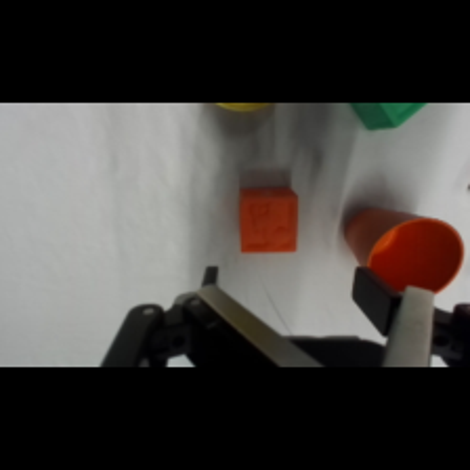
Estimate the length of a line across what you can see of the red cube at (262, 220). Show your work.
Physical size ≈ 5.4 cm
Opposite edges: (240, 220), (296, 220)
Size in the image = 296 - 240 = 56 px
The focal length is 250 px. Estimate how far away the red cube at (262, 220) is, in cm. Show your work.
Depth = focal length * physical size / size in the image = 250 * 5.4 / 56 = 24.1 cm
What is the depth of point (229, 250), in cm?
30.9
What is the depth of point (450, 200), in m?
0.282
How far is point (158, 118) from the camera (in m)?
0.263
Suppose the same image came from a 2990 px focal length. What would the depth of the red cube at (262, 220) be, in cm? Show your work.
Depth = focal length * physical size / size in the image = 2990 * 5.4 / 56 = 288.3 cm
